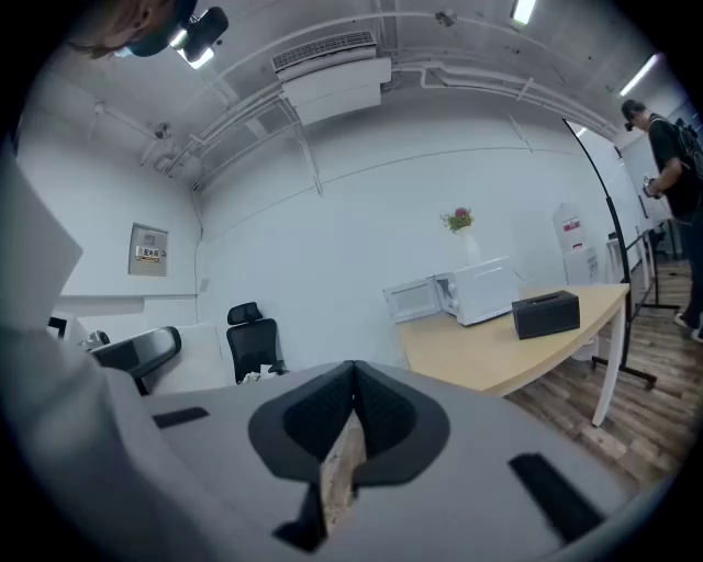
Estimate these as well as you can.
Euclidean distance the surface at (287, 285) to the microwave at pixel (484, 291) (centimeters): 152.4
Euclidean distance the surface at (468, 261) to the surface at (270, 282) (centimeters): 165.6
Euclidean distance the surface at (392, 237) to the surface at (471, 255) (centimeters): 73.2
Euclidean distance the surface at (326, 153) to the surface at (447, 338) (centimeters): 201.1
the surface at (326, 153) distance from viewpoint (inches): 60.8
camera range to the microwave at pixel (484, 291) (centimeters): 62.3
